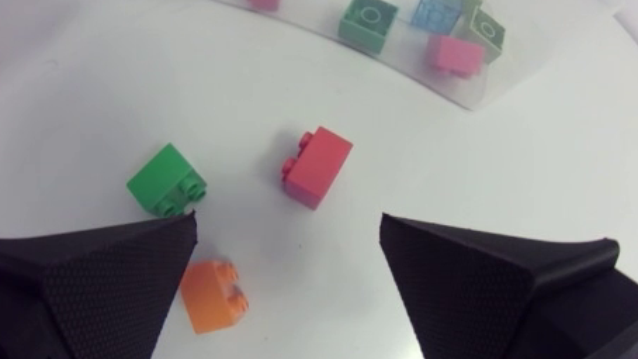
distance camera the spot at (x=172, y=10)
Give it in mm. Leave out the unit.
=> 202
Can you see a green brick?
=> Yep
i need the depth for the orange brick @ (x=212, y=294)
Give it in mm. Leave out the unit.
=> 127
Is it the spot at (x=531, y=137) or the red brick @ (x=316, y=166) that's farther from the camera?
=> spot at (x=531, y=137)
